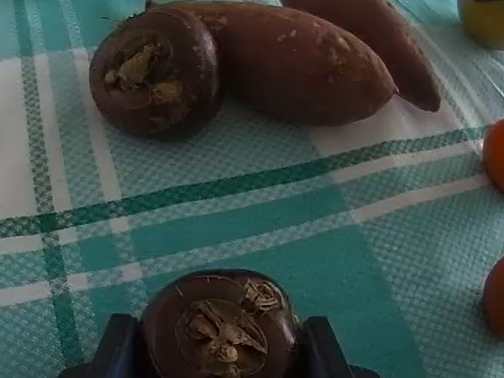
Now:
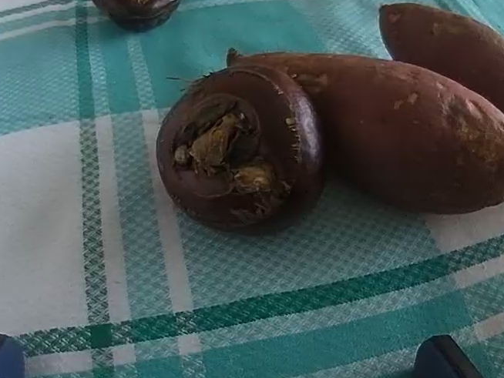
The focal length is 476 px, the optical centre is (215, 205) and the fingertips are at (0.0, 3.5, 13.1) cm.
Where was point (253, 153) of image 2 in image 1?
[167, 72]
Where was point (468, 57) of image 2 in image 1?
[345, 4]
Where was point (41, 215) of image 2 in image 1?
out of view
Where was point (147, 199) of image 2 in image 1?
[80, 117]
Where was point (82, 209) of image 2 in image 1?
[26, 126]
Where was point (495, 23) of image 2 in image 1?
out of view
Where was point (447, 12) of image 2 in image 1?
out of view
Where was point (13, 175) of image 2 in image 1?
out of view
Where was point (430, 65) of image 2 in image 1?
[311, 10]
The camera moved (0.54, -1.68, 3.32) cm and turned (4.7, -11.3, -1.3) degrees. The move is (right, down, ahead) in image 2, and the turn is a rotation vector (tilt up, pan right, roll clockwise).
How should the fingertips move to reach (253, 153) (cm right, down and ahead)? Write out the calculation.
In image 1: (167, 72)
Lens distortion: too large to triangulate
Depth by eye ≈ 11.5 cm
Right of the camera = (x − centre x) × depth ÷ focal length = (253 − 215) × 11.5 ÷ 476 = 0.9 cm
Down from the camera = (y − centre y) × depth ÷ focal length = (153 − 205) × 11.5 ÷ 476 = -1.3 cm
Offset = (right, down, depth) − fingertips = (0.9, -1.3, 11.5) − (0.0, 3.5, 13.1) = (0.9, -4.8, -1.6) cm
Would the fingertips close on that exact spot? no
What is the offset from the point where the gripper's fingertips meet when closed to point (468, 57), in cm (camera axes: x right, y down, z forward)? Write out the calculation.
In image 1: (345, 4)
Lens distortion: too large to triangulate
Depth by eye ≈ 13.6 cm
Right of the camera ≈ 8.4 cm
Down from the camera ≈ -4.9 cm
Offset = (right, down, depth) − fingertips = (8.4, -4.9, 13.6) − (0.0, 3.5, 13.1) = (8.4, -8.4, 0.5) cm
Would the fingertips close on that exact spot? no
